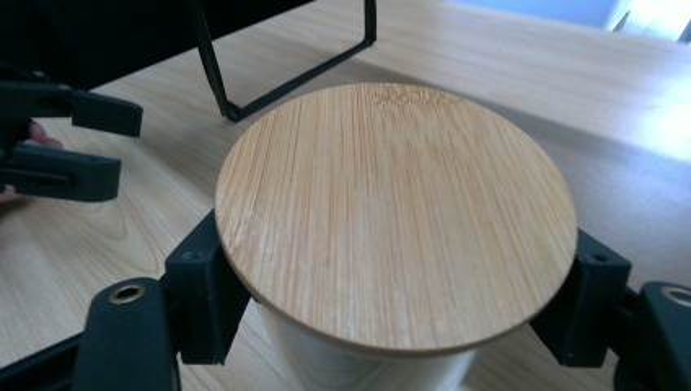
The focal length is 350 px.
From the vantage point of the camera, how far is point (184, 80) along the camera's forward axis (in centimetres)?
35.9

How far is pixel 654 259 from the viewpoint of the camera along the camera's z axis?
0.186 m

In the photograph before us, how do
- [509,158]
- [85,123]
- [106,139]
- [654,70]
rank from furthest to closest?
[654,70], [106,139], [85,123], [509,158]

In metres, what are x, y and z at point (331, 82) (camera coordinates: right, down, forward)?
(-0.012, -0.110, 0.342)

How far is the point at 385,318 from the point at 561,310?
47 millimetres

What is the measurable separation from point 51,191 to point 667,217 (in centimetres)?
32.8

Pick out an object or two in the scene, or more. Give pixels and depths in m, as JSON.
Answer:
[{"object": "round bamboo lid", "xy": [391, 212], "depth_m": 0.054}]

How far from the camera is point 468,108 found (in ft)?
0.235

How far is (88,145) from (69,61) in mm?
887

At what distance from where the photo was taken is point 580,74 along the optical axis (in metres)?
0.331

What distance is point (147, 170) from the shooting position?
0.259m

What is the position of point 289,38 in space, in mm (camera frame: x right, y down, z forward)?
(-65, -190, 424)

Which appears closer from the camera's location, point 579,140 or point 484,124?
point 484,124

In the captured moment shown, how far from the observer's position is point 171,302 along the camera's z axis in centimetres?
6.8

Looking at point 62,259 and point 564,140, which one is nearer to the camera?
point 62,259

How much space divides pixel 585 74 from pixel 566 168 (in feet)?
0.503

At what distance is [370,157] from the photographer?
0.062m

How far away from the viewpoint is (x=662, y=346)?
0.170 ft
